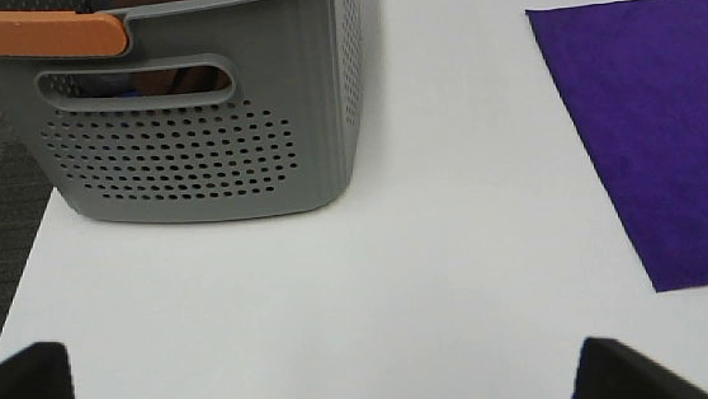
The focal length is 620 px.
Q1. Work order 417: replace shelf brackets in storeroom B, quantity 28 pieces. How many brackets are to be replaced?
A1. 28 pieces

Q2. Tell me the along-axis distance from the gripper's tips to the orange handle at (23, 19). Don't use digits.
A2. Twenty-six centimetres.

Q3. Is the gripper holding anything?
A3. No, the gripper is open and holding nothing.

Q4. What is the lateral distance, with direction, from the gripper tips to the orange handle at (23, 19)? Don't use digits.
A4. Sixteen centimetres to the left.

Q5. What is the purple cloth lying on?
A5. The white table

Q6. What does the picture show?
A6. A white tabletop with a grey perforated basket with an orange handle at the upper left, a purple cloth at the right, and dark gripper tips at the bottom corners.

